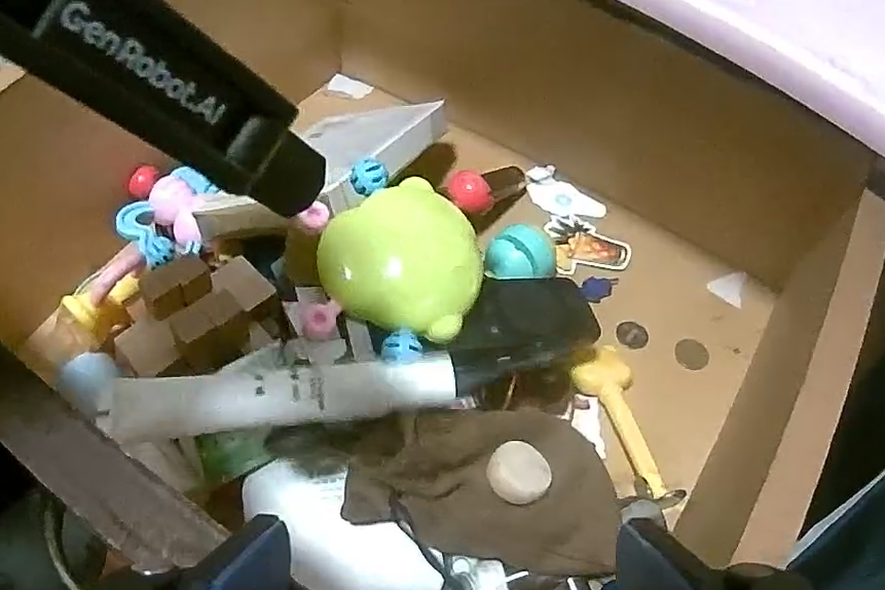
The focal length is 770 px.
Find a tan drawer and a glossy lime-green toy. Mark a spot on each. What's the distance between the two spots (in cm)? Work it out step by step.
Tan drawer: pixel (710, 169), depth ≈ 41.5 cm
Glossy lime-green toy: pixel (402, 257), depth ≈ 29.7 cm
Gap in the image plane ≈ 18.1 cm
Depth gap = 41.5 − 29.7 = 11.8 cm
Distance = √(gap in the image plane² + depth gap²) = √(18.1² + 11.8²) = 21.6 cm
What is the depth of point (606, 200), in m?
0.48
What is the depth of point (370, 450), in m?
0.29
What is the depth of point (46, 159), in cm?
33.4
